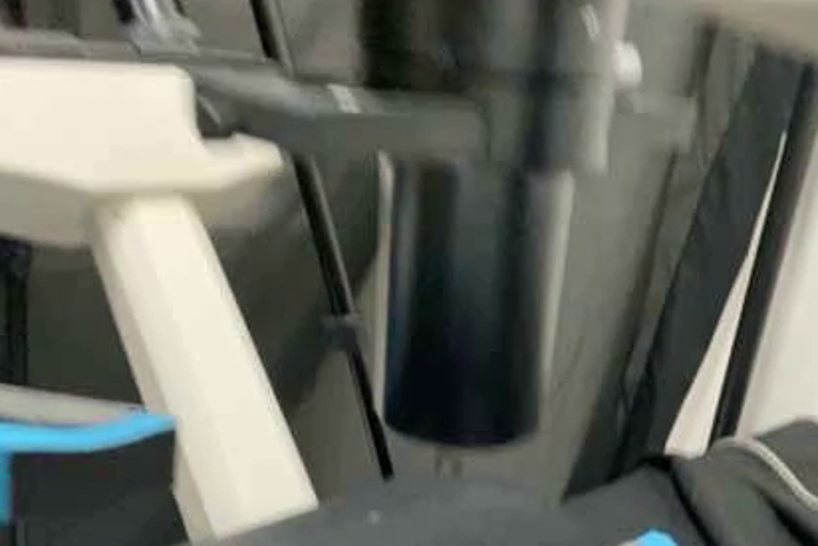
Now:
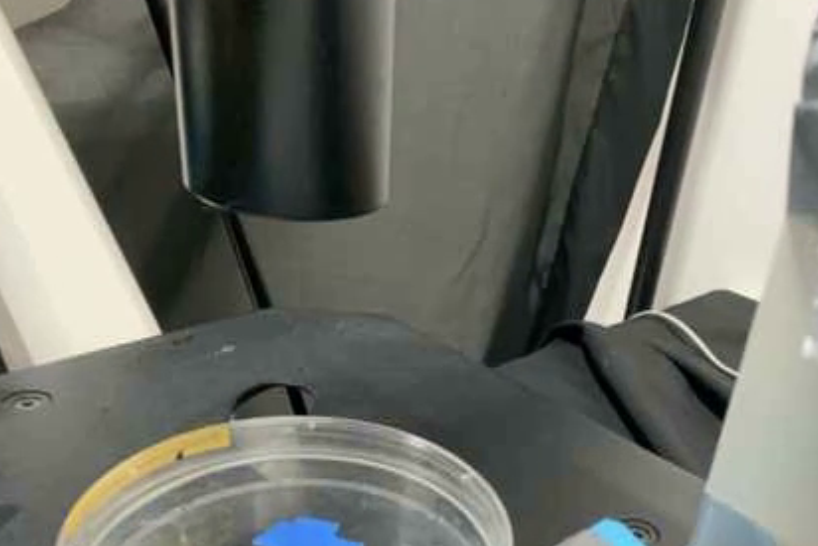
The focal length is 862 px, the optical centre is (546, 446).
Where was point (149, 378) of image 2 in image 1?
[312, 545]
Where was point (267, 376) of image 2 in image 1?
[410, 545]
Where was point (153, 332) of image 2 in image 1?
[310, 496]
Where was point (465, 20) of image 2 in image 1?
hidden
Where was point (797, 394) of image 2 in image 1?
out of view
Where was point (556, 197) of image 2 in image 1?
[646, 325]
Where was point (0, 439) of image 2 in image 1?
out of view
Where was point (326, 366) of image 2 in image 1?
[460, 536]
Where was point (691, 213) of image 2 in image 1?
[778, 343]
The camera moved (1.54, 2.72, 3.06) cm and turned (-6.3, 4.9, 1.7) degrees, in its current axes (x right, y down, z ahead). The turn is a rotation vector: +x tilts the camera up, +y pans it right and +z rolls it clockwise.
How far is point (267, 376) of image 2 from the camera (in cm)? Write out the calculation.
Same point in image 1: (410, 545)
Lens distortion: small
With the camera's turn undone = (410, 545) rotated by (6.3, -4.9, -1.7) degrees = (336, 456)
Shift in y = 456 − 376 = 80 px
Pixels from centre = 456 − 446 = 10 px
Depth = (focal length × move down − pixels from centre × move ahead) / shift = (862 × 2.72 − 10 × 3.06) / 80 = (2344.64 − 30.6) / 80 = 2314.04 / 80 = 28.9 cm
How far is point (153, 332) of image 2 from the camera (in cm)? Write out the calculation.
Same point in image 1: (310, 496)
Lens distortion: small
With the camera's turn undone = (310, 496) rotated by (6.3, -4.9, -1.7) degrees = (229, 409)
Shift in y = 409 − 332 = 77 px
Pixels from centre = 409 − 446 = -37 px
Depth = (focal length × move down − pixels from centre × move ahead) / shift = (862 × 2.72 − (-37) × 3.06) / 77 = (2344.64 − (-113.22)) / 77 = 2457.86 / 77 = 31.9 cm
